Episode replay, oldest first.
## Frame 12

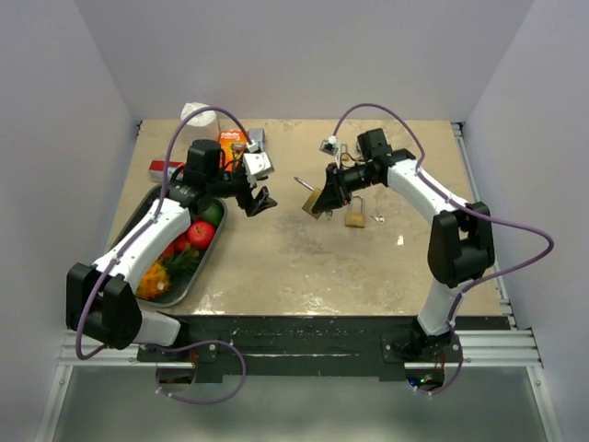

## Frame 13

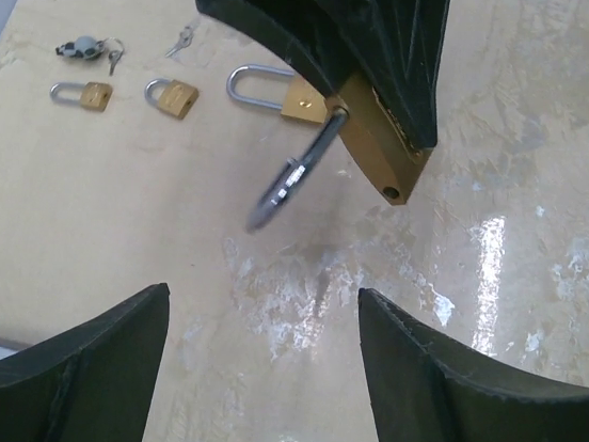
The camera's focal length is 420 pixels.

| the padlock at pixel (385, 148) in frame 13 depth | 19.4 cm. |
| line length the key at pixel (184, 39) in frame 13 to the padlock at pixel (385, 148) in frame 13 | 36.6 cm. |
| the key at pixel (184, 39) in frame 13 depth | 47.1 cm. |
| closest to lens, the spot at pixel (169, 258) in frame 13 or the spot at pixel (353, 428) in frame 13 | The spot at pixel (353, 428) in frame 13. |
